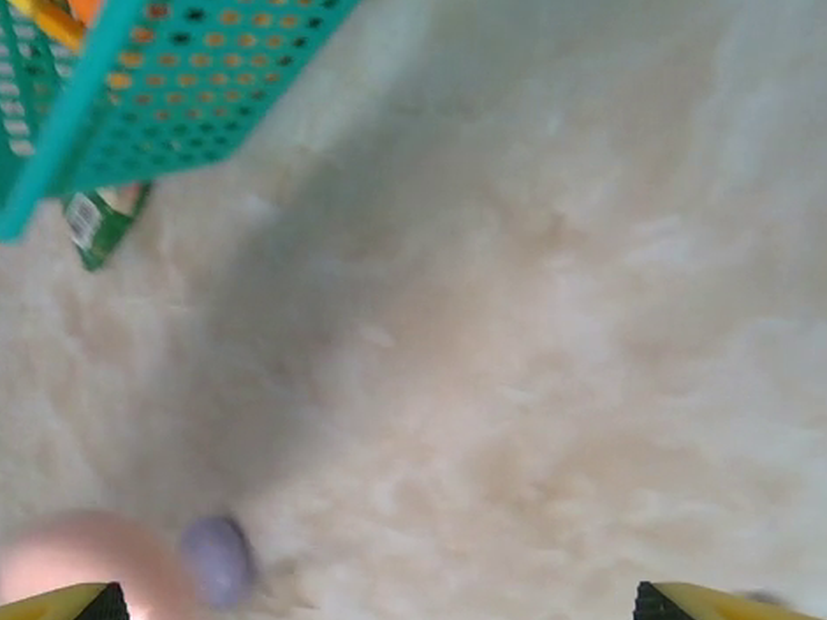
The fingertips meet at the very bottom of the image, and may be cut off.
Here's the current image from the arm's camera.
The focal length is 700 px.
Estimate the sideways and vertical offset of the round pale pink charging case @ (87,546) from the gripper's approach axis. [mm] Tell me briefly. Shift 67 mm left and 35 mm down.
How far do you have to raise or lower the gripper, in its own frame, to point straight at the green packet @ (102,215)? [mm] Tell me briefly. Shift 29 mm down.
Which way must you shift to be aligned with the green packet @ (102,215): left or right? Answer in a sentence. From the hand's current position, the green packet @ (102,215) is to the left.
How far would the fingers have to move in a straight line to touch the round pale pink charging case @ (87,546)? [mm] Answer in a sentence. From the fingertips, the distance to the round pale pink charging case @ (87,546) comes to 92 mm.
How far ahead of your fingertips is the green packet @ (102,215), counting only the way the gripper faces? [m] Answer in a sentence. The fingertips would come level with the green packet @ (102,215) after a forward move of 0.330 m.
